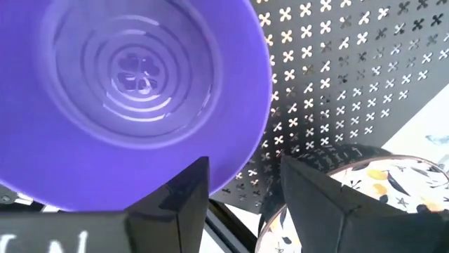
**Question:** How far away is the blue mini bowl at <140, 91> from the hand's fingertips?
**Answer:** 7.8 centimetres

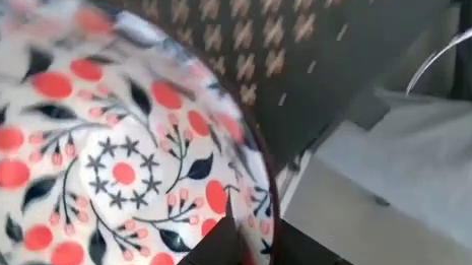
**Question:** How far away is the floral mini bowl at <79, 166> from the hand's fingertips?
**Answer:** 7.6 centimetres

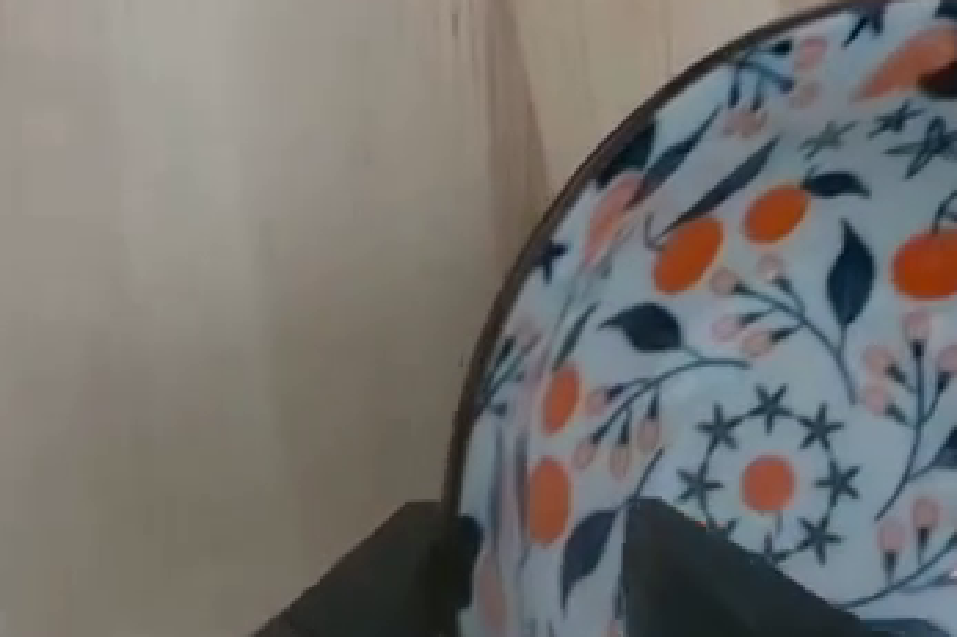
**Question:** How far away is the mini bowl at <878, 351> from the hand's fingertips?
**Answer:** 6.1 centimetres

